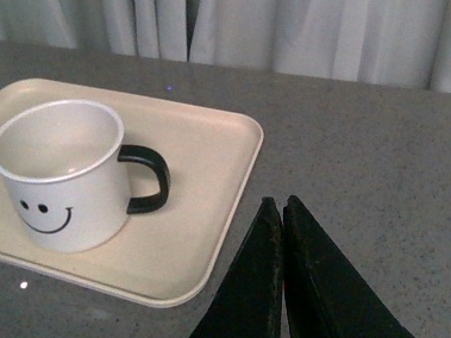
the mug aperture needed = 8.8 cm
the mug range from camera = 39.3 cm
